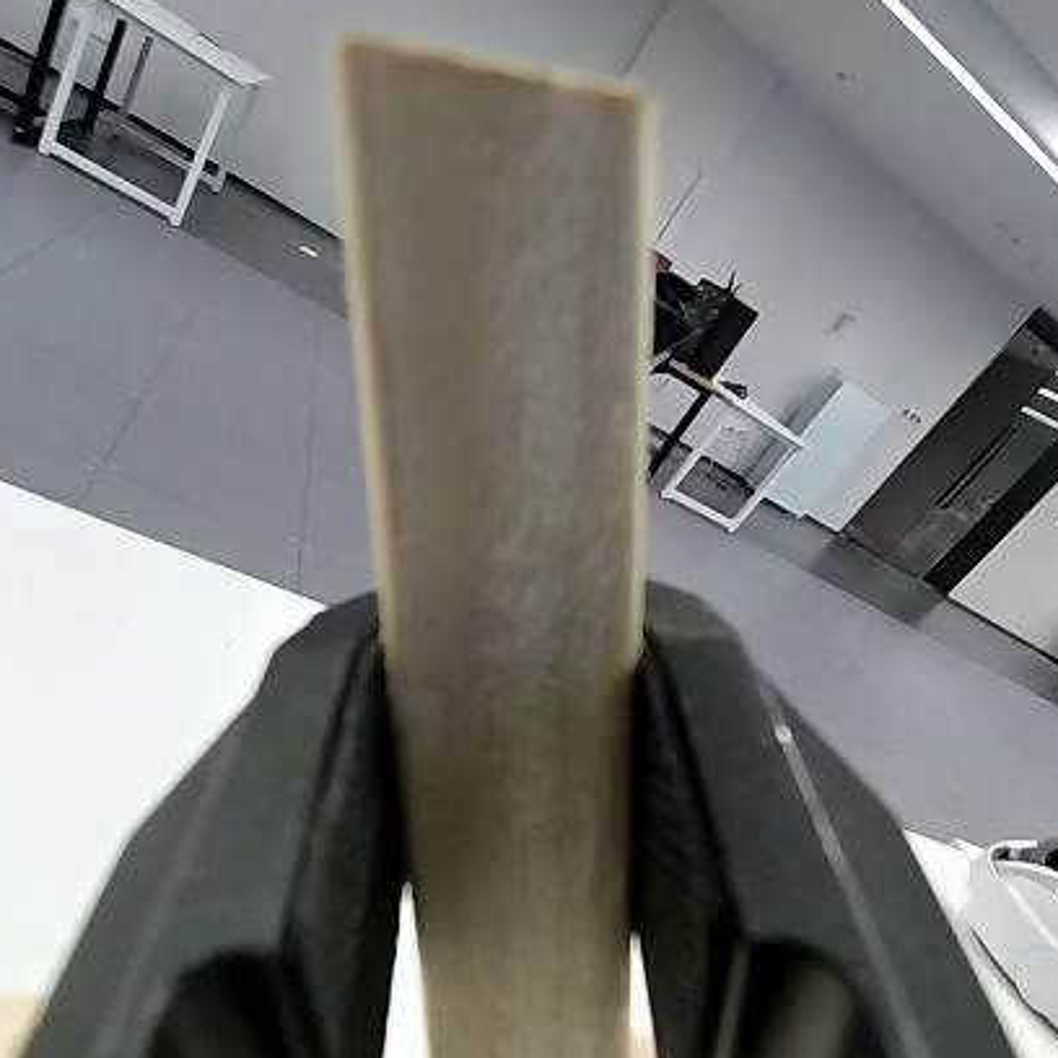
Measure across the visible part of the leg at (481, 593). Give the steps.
Actual size ≈ 2.4 cm
Endpoints: (377, 593), (644, 593)
Apparent size = 644 - 377 = 267 px
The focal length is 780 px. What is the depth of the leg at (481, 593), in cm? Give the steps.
Distance = focal length × actual size / apparent size = 780 × 2.4 / 267 = 7.0 cm
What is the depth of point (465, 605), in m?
0.068
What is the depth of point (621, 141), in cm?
6.2
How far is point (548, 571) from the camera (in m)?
0.067
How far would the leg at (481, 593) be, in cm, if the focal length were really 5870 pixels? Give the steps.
Distance = focal length × actual size / apparent size = 5870 × 2.4 / 267 = 52.8 cm
